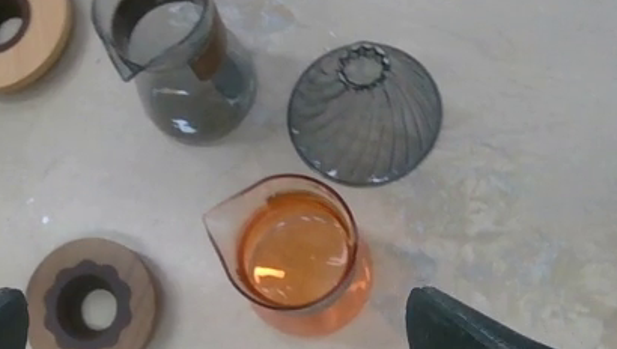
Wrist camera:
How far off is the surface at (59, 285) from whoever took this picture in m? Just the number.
0.444
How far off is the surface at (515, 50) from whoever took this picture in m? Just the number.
0.494
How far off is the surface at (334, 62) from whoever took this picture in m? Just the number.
0.499
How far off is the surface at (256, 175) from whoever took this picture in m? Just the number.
0.484
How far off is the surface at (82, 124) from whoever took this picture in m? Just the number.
0.507
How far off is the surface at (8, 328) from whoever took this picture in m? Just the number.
0.128
